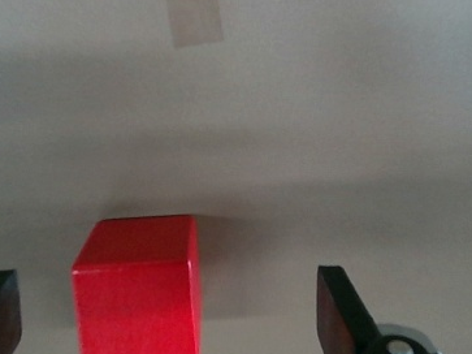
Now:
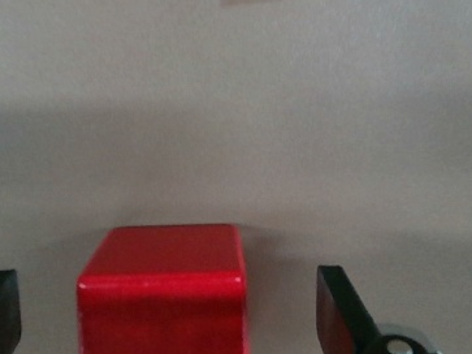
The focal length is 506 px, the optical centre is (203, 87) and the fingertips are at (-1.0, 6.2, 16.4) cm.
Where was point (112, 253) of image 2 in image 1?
[99, 243]
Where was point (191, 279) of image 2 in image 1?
[158, 265]
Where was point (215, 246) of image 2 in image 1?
[178, 236]
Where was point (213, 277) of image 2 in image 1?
[174, 263]
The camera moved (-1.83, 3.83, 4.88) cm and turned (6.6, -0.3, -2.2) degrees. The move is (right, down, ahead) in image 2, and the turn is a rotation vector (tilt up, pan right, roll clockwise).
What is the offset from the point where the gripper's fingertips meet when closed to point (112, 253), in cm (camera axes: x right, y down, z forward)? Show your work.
Same point in image 1: (99, 243)
Lens distortion: small
With the camera's turn undone = (99, 243) rotated by (-6.6, 0.3, 2.2) degrees = (90, 305)
Shift in y = 305 - 253 = 52 px
Pixels from centre = 305 - 87 = 218 px
Depth = (focal length * move down - pixels from centre * move ahead) / shift = (506 * 3.83 - 218 * 4.88) / 52 = (1937.98 - 1063.84) / 52 = 874.14 / 52 = 16.8 cm
Right of the camera = (x - centre x) * depth / focal length = (112 - 203) * 16.8 / 506 = -3.0 cm
Down from the camera = (y - centre y) * depth / focal length = (253 - 87) * 16.8 / 506 = 5.5 cm
Offset = (right, down, depth) - fingertips = (-3.0, 5.5, 16.8) - (-1.0, 6.2, 16.4) = (-2.0, -0.7, 0.4) cm
If I closed now, would that point be between the fingertips? maybe
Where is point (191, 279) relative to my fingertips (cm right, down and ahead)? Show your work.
Same point in image 1: (158, 265)
Lens distortion: small
With the camera's turn undone = (158, 265) rotated by (-6.6, 0.3, 2.2) degrees = (150, 332)
Shift in y = 332 - 279 = 53 px
Pixels from centre = 332 - 87 = 245 px
Depth = (focal length * move down - pixels from centre * move ahead) / shift = (506 * 3.83 - 245 * 4.88) / 53 = (1937.98 - 1195.6) / 53 = 742.38 / 53 = 14.0 cm
Right of the camera = (x - centre x) * depth / focal length = (191 - 203) * 14.0 / 506 = -0.3 cm
Down from the camera = (y - centre y) * depth / focal length = (279 - 87) * 14.0 / 506 = 5.3 cm
Offset = (right, down, depth) - fingertips = (-0.3, 5.3, 14.0) - (-1.0, 6.2, 16.4) = (0.7, -0.9, -2.4) cm
If I closed now, would that point be between the fingertips? maybe
